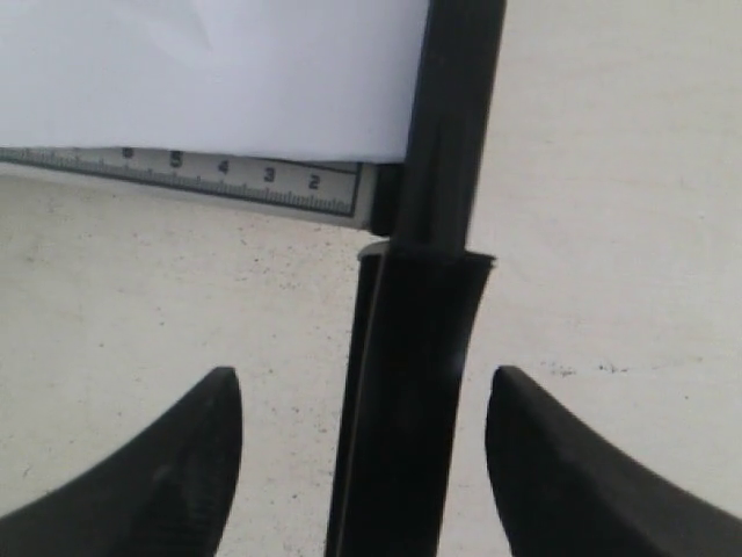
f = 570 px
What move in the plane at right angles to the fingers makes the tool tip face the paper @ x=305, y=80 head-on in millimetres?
left by 13 millimetres, up by 64 millimetres
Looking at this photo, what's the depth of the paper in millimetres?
121 millimetres
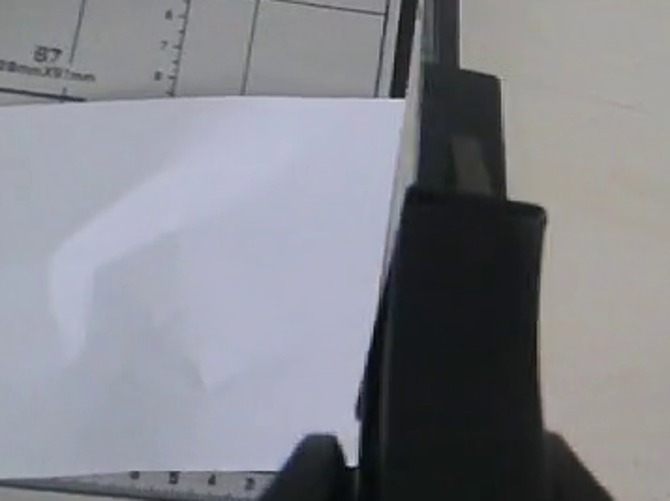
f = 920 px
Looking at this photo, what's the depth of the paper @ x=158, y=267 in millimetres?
258 millimetres
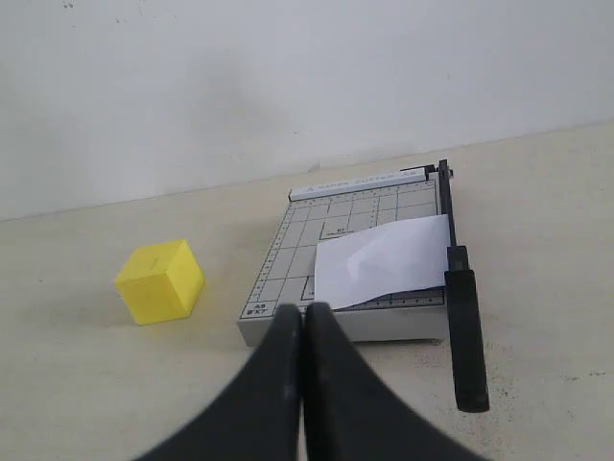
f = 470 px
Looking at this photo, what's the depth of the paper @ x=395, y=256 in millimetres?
415 millimetres
